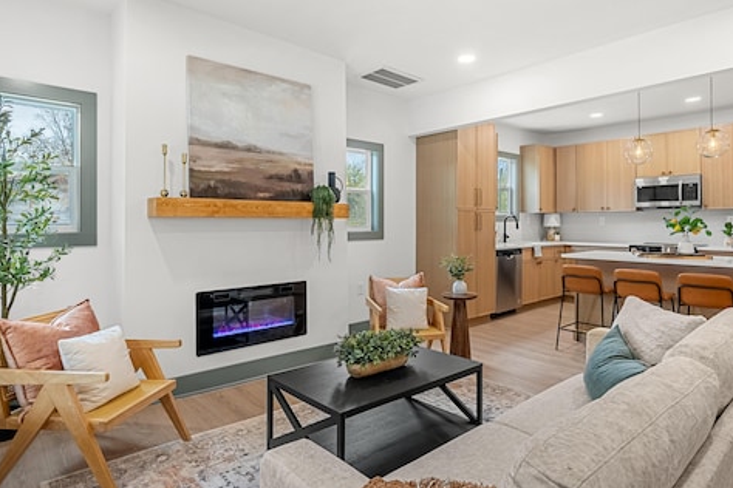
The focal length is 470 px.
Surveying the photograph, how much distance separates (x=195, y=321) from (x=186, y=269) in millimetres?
409

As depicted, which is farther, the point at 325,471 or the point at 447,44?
the point at 447,44

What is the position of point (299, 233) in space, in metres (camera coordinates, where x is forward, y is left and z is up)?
(4.24, 0.60, 0.10)

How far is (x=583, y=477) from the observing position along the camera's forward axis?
917mm

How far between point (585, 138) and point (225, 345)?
652 cm

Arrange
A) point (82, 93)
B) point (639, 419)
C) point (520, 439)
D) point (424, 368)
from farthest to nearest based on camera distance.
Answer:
1. point (82, 93)
2. point (424, 368)
3. point (520, 439)
4. point (639, 419)

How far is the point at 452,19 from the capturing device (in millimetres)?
3503

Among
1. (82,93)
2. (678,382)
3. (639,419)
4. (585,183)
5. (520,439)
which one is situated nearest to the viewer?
(639,419)

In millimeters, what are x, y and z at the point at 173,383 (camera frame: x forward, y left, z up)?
(2800, 1110, -801)

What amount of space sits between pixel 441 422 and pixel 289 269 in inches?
78.8

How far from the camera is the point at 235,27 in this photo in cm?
373

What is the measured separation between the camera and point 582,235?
776 centimetres

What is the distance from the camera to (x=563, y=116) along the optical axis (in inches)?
258

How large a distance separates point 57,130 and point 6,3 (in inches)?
34.6

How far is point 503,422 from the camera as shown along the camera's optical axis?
6.98 feet

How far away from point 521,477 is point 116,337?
238cm

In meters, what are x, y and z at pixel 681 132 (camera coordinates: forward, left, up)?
(6.18, -4.35, 1.56)

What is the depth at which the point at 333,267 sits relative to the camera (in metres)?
4.48

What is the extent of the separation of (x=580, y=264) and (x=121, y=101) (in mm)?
4673

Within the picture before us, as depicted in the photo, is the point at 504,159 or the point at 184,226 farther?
the point at 504,159

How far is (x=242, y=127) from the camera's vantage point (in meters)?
3.77

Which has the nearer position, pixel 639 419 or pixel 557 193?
pixel 639 419

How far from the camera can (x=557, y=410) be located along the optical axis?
220 cm
